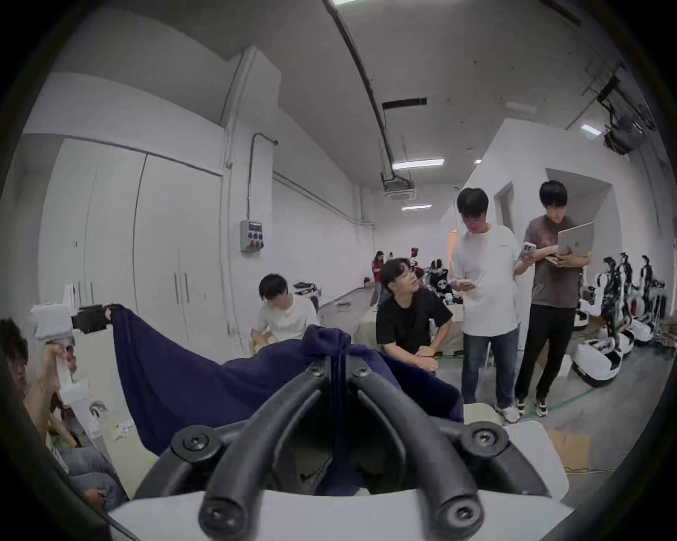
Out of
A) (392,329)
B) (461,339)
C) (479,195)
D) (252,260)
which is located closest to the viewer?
(479,195)

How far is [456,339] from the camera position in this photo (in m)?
2.147

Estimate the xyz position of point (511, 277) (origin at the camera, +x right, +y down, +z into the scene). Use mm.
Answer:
(1126, 41, 989)

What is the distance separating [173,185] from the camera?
1401 millimetres

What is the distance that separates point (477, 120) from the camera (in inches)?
151.70

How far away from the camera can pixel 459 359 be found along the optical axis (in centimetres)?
210.1

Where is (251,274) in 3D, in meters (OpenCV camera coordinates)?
(-1.198, 0.053, 2.617)

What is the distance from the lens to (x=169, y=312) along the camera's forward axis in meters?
1.372

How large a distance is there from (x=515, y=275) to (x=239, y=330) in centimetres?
284.4

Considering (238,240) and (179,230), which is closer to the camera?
(179,230)

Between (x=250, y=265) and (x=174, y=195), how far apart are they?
4.533ft

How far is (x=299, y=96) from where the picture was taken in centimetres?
361.0

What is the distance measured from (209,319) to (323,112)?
18.013ft

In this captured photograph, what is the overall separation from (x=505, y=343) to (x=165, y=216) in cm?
295.1

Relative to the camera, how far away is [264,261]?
290.5 centimetres

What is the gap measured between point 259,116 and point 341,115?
9.404 ft

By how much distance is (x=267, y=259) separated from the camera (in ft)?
9.710

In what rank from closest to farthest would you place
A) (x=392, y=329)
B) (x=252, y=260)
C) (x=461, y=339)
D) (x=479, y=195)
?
1. (x=479, y=195)
2. (x=392, y=329)
3. (x=461, y=339)
4. (x=252, y=260)

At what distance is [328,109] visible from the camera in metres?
4.204

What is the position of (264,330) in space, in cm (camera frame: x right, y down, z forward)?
(-64.0, 51.9, 161.7)

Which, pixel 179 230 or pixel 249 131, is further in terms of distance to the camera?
pixel 249 131

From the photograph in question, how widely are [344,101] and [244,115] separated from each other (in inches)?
116.60

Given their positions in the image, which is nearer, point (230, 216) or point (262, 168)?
point (230, 216)
